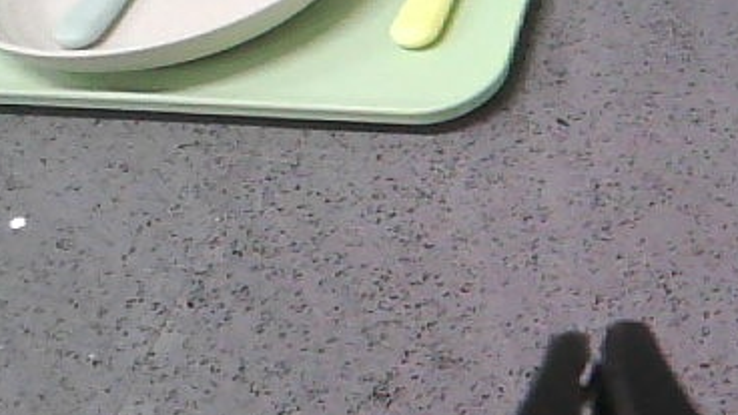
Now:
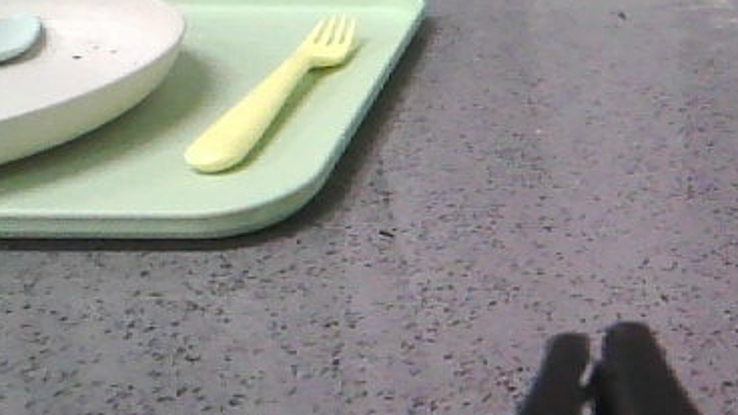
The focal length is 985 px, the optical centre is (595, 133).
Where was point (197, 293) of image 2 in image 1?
[422, 180]
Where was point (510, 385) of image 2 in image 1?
[668, 288]
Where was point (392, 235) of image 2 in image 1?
[567, 124]
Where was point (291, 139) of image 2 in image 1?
[474, 6]
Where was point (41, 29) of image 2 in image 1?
out of view
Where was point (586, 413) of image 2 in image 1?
on the gripper
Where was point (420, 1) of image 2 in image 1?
out of view
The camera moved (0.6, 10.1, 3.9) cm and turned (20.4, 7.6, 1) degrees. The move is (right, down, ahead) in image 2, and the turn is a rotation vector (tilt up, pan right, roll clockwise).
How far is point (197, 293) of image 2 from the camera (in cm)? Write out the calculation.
In image 1: (422, 180)
Lens distortion: small
With the camera's turn undone = (422, 180) rotated by (-20.4, -7.6, -1) degrees = (264, 568)
Shift in y = 568 - 293 = 275 px
Pixels from centre = 568 - 133 = 435 px
Depth = (focal length * move down - pixels from centre * move ahead) / shift = (985 * 10.1 - 435 * 3.9) / 275 = (9948.5 - 1696.5) / 275 = 8252 / 275 = 30.0 cm
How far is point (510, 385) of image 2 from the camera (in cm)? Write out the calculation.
In image 1: (668, 288)
Lens distortion: small
With the camera's turn undone = (668, 288) rotated by (-20.4, -7.6, -1) degrees = (543, 686)
Shift in y = 686 - 385 = 301 px
Pixels from centre = 686 - 133 = 553 px
Depth = (focal length * move down - pixels from centre * move ahead) / shift = (985 * 10.1 - 553 * 3.9) / 301 = (9948.5 - 2156.7) / 301 = 7791.8 / 301 = 25.9 cm
